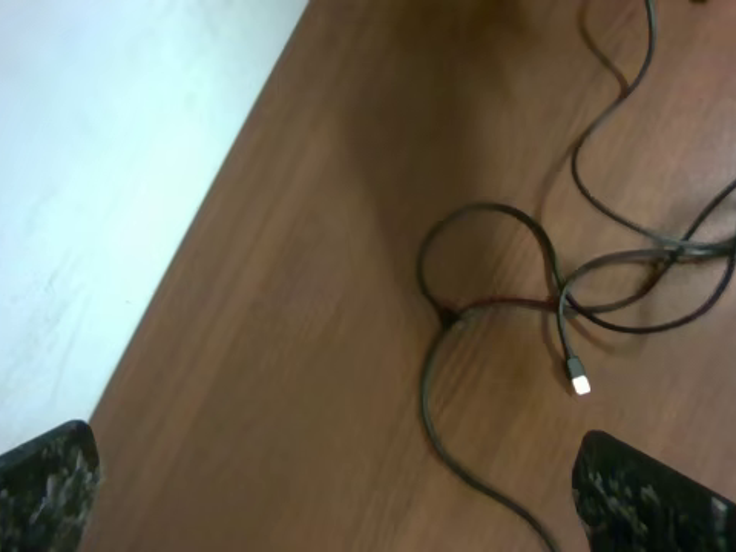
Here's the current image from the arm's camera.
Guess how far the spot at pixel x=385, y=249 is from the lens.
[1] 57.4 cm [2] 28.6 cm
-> [1]
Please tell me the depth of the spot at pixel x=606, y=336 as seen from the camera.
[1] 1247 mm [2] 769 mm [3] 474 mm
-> [3]
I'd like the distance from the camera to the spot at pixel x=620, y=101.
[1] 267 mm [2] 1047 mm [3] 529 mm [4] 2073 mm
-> [3]
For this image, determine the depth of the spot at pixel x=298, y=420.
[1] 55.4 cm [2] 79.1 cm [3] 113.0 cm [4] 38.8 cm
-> [1]
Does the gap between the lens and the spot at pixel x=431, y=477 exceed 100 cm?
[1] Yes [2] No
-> [2]
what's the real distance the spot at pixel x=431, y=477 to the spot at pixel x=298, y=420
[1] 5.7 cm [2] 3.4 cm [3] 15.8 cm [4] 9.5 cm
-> [3]
